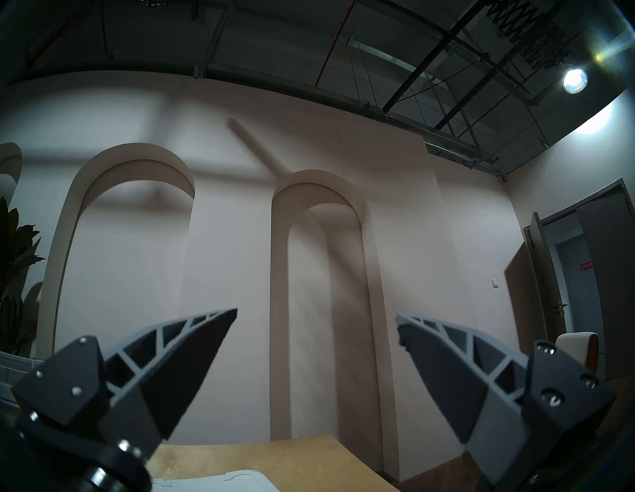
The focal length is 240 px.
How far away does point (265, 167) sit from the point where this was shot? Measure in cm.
I'd estimate 172.8 cm.
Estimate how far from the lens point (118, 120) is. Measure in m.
The camera is 1.453 m from point (118, 120).
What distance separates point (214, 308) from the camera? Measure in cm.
I'd estimate 130.2 cm.
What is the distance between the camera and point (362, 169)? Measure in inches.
About 81.2 in from the camera.
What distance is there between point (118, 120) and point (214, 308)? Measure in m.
It comes to 1.504 m.
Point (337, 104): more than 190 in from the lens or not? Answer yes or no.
no
